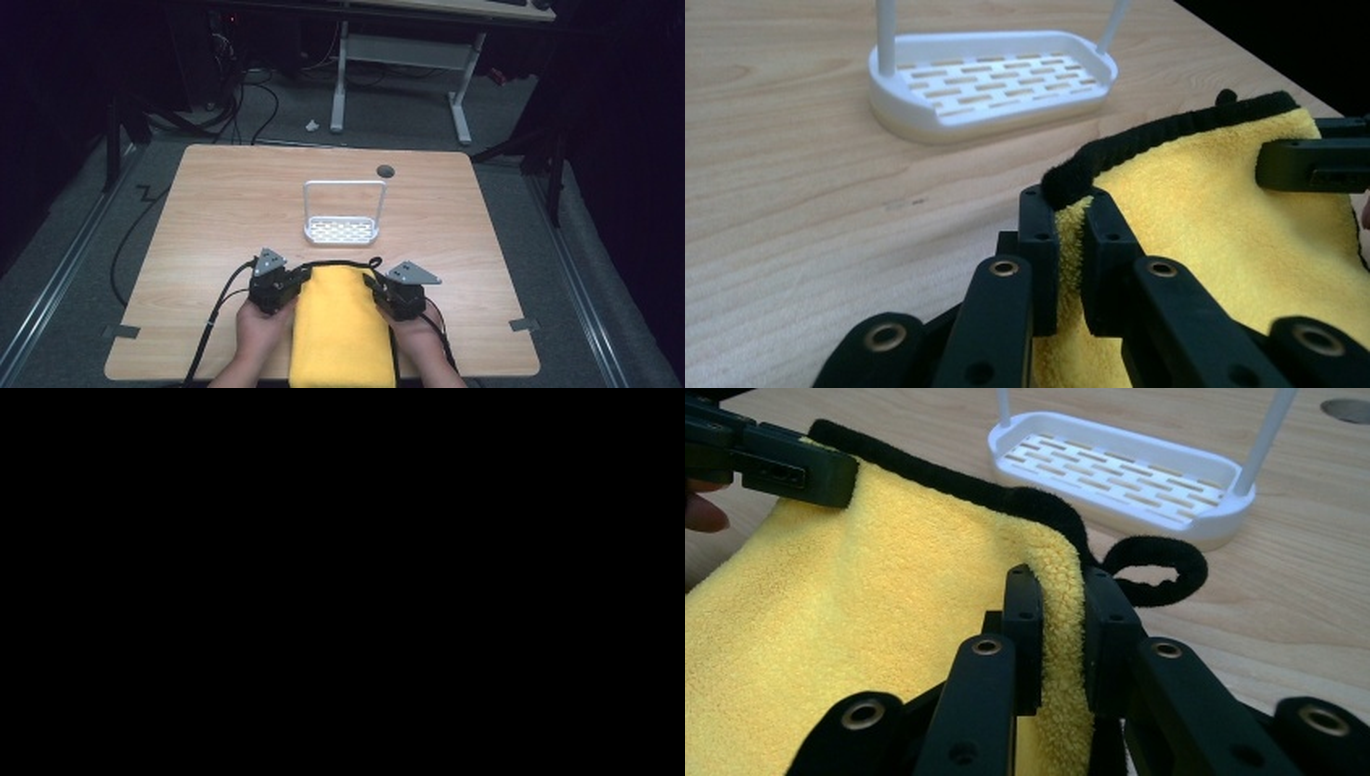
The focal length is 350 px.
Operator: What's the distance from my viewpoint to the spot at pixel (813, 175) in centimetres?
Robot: Roughly 15.7 cm.
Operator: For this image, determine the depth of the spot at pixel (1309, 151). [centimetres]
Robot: Roughly 13.2 cm.
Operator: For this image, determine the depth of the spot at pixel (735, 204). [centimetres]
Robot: Roughly 13.9 cm.
